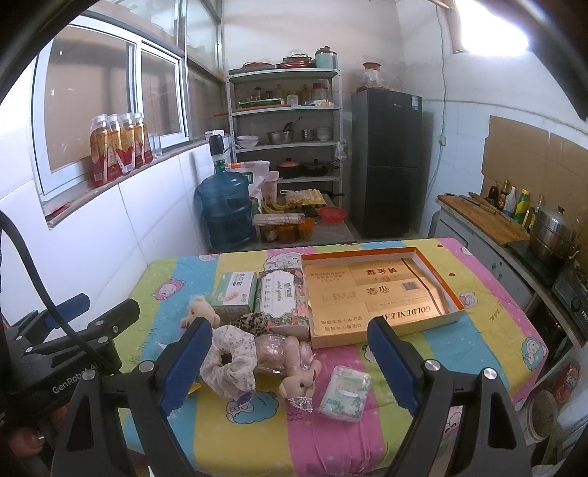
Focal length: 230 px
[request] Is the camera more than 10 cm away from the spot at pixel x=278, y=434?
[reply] Yes
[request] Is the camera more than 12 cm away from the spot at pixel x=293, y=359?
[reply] Yes
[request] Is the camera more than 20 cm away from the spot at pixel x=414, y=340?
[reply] Yes
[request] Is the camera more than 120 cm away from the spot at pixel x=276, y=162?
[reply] Yes
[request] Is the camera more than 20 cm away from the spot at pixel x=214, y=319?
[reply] Yes
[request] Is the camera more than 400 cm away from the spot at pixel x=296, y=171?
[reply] No
